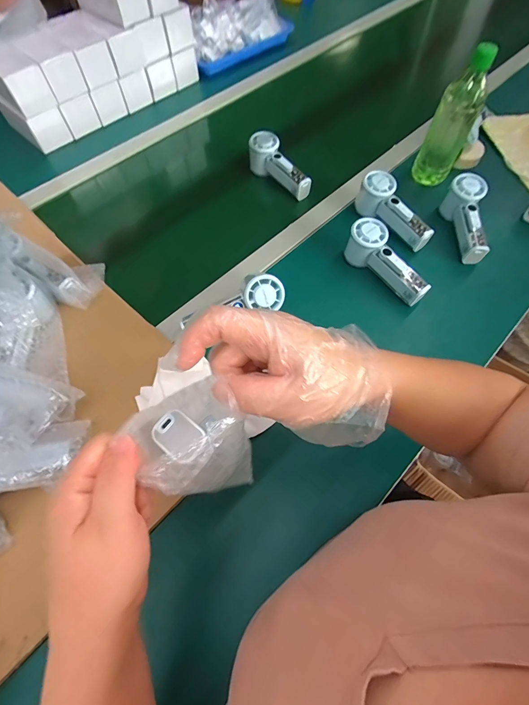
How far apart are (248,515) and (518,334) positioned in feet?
2.539

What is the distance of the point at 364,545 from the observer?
26.0 centimetres

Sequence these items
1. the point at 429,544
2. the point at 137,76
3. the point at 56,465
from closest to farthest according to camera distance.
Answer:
the point at 429,544 → the point at 56,465 → the point at 137,76

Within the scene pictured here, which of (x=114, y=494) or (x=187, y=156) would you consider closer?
(x=114, y=494)

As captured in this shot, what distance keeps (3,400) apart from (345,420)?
39.4 cm

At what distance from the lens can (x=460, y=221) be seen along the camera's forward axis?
580 millimetres

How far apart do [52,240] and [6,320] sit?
234 millimetres

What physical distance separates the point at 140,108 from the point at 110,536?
942mm

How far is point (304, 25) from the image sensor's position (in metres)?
1.142

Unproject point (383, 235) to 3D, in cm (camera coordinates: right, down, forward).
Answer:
(18.2, -17.7, 51.8)

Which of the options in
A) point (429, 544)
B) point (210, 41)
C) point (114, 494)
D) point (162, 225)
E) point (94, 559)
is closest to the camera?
point (94, 559)

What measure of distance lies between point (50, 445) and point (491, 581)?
1.381 feet

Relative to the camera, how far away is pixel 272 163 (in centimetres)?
65.1

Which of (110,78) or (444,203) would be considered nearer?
(444,203)

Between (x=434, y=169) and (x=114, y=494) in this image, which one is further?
(x=434, y=169)

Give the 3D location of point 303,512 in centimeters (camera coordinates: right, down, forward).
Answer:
(5.0, 20.8, 43.7)

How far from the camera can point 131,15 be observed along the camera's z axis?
68.3cm

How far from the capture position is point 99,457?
21.7 centimetres

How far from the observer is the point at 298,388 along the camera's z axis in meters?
0.204

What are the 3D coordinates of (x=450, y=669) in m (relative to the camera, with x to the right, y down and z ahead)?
(0.101, 0.171, 0.182)

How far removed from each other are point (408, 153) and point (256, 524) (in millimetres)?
717

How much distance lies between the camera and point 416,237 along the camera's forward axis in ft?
1.828

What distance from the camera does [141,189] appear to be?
4.119ft
